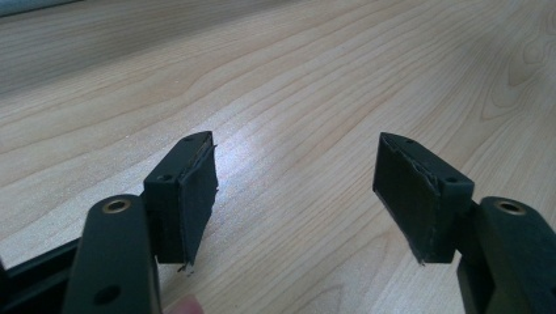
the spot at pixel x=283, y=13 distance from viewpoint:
7.9 in.
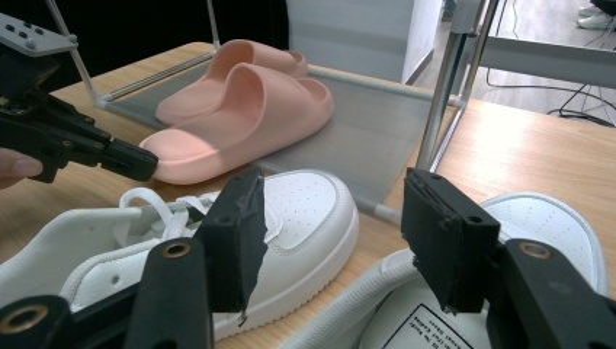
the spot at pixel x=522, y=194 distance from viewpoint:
9.0 in.
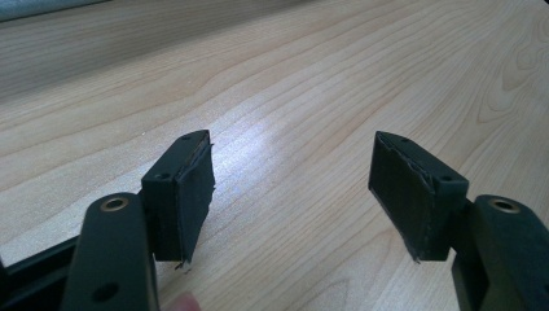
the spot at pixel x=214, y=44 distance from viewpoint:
6.7 in.
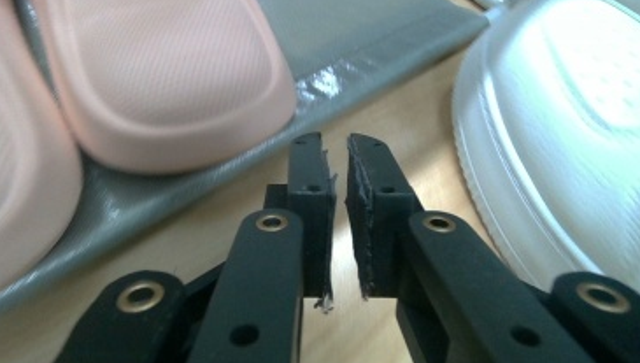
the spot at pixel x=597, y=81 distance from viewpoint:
5.4 in.
